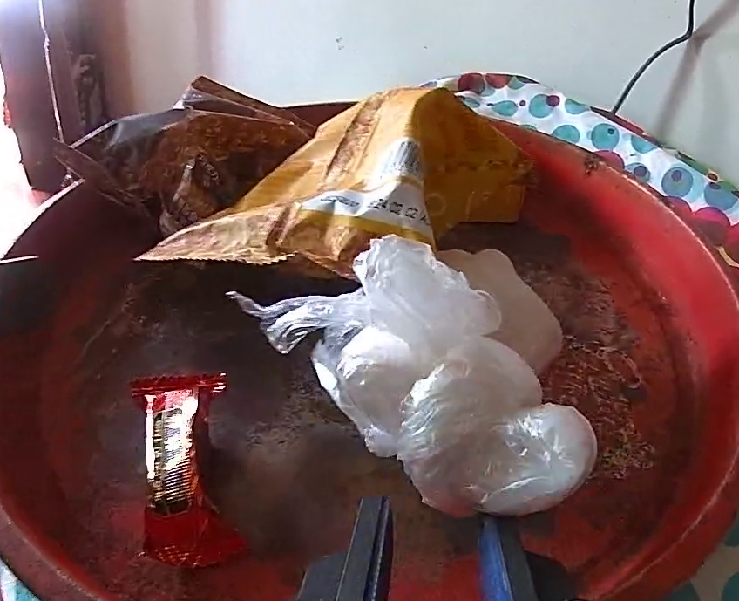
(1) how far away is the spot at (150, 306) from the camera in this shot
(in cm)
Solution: Close to 23.2 cm.
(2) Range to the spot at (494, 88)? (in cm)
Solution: Roughly 45.9 cm from the viewpoint.
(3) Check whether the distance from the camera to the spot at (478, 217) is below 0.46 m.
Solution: yep
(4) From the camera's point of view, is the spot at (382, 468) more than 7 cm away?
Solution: yep
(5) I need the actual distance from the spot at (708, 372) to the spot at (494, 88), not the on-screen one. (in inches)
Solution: That's roughly 14.0 in.
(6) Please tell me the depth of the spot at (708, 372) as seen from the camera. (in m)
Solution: Roughly 0.184 m from the viewpoint.
